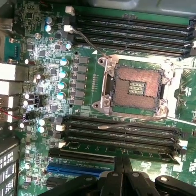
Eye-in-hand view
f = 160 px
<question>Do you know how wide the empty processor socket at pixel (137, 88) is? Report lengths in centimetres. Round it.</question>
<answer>A gripper closing on the empty processor socket at pixel (137, 88) needs an opening of about 6 centimetres.</answer>
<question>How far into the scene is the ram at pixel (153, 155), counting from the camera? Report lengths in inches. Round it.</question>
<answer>Looking through the camera, the ram at pixel (153, 155) is about 8 inches away.</answer>
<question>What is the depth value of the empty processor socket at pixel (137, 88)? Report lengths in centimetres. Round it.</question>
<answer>The z-distance from the camera to the empty processor socket at pixel (137, 88) is 20 centimetres.</answer>
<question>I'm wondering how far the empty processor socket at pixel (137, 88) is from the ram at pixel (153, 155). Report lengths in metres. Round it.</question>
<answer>The direct distance between the ram at pixel (153, 155) and the empty processor socket at pixel (137, 88) works out to 0.08 metres.</answer>
